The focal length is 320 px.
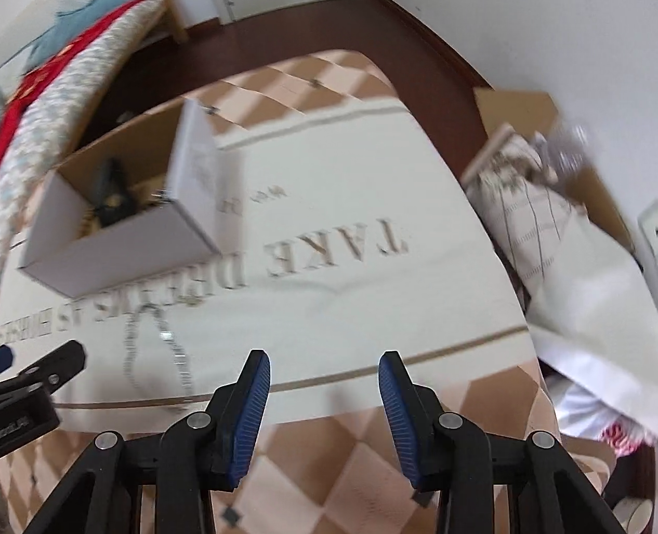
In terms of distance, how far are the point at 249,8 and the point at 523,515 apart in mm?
2313

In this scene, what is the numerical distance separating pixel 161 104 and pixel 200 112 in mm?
1294

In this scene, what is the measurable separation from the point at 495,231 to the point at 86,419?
64.3 cm

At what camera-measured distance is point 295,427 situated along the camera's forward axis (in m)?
0.176

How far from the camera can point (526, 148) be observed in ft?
1.655

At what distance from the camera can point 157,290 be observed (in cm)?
22.9

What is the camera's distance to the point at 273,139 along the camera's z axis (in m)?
0.284

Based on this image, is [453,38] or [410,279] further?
[453,38]

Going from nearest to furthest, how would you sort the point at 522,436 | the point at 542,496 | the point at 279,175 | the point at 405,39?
the point at 542,496
the point at 522,436
the point at 279,175
the point at 405,39

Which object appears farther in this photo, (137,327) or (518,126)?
(518,126)

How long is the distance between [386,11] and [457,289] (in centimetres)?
189.3

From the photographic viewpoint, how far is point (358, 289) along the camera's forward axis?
8.26 inches

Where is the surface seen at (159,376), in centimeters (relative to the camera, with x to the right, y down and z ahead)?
(-12.2, 7.8, 19.8)

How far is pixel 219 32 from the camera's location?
1495 millimetres

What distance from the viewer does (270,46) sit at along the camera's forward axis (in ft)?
4.154

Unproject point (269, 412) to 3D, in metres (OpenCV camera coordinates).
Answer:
(-0.037, 0.090, 0.181)

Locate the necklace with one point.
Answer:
[154,340]

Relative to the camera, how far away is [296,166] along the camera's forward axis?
0.264m
